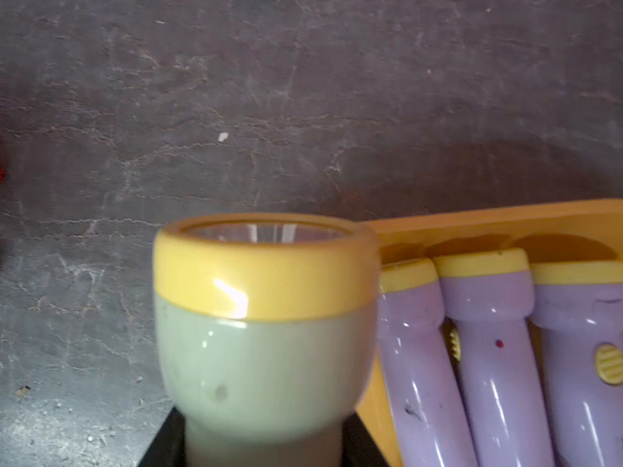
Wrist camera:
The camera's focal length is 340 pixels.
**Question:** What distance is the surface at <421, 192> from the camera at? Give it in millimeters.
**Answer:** ~244 millimeters.

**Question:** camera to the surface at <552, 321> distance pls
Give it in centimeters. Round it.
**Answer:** ~20 centimeters.

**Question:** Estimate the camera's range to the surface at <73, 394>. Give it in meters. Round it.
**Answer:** ~0.20 meters.

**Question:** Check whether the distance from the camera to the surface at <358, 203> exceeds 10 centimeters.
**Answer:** Yes.

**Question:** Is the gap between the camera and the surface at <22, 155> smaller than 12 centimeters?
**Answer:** No.

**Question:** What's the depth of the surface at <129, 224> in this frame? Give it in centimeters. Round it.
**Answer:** ~22 centimeters.

